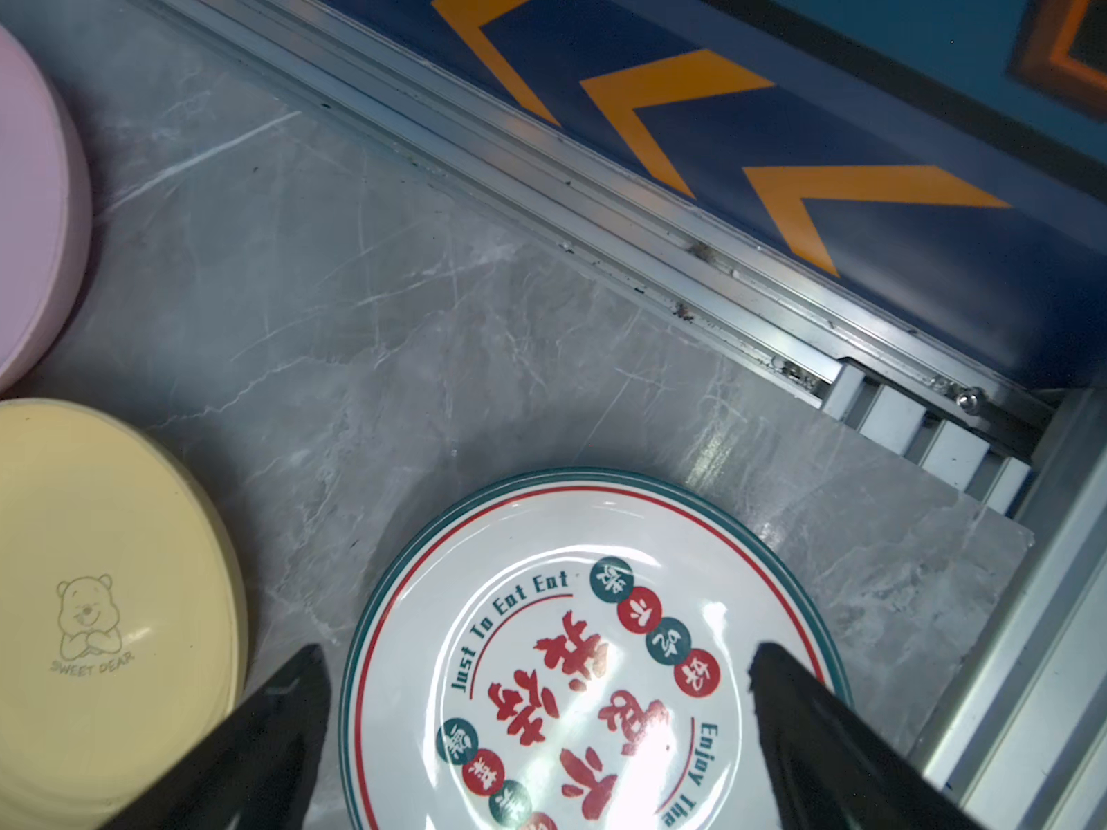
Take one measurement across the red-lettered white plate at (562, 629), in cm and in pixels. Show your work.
True size ≈ 18.9 cm
Edge pixels: (353, 649), (834, 649)
Size in pixels = 834 − 353 = 481 px
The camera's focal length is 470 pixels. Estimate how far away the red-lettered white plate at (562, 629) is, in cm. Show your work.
Distance = focal length × true size ÷ size in pixels = 470 × 18.9 ÷ 481 = 18.5 cm
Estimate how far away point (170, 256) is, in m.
0.232
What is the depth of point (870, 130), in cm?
15.1
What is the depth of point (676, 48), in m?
0.165
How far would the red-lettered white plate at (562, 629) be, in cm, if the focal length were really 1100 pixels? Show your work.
Distance = focal length × true size ÷ size in pixels = 1100 × 18.9 ÷ 481 = 43.2 cm
